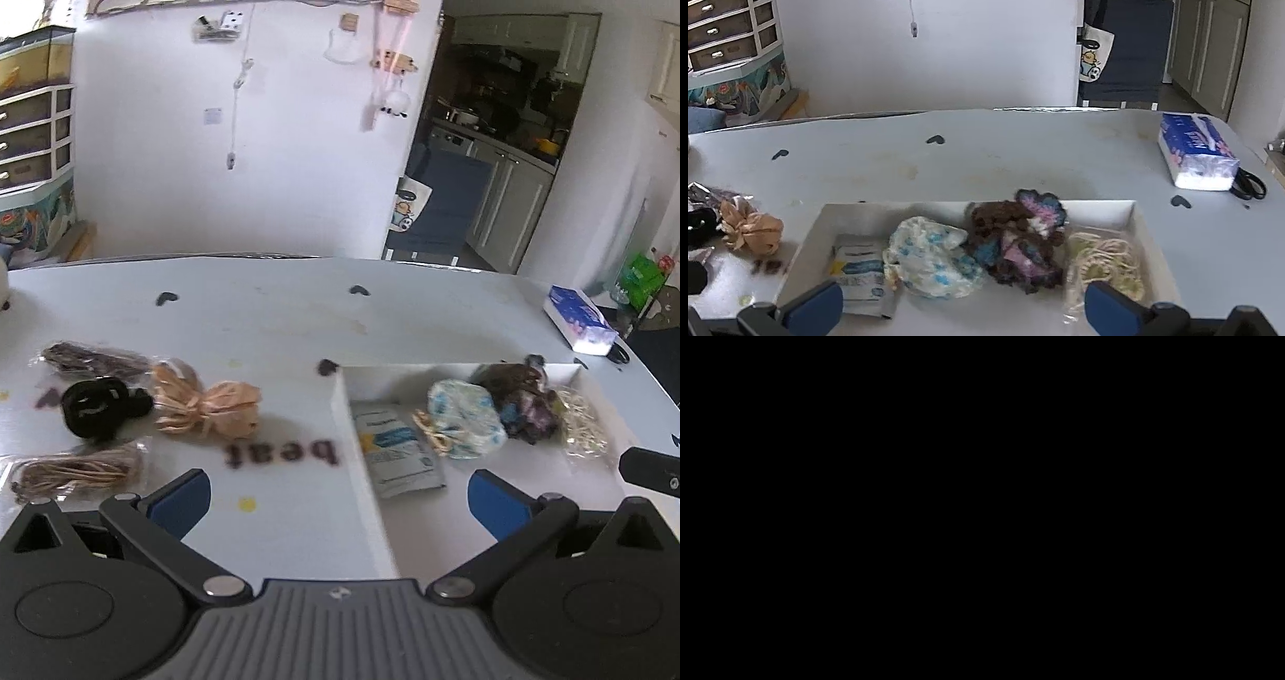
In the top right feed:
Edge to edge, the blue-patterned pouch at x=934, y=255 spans 89 millimetres.
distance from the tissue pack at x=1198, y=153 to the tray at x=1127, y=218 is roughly 154 millimetres
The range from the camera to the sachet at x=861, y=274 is 341 millimetres.
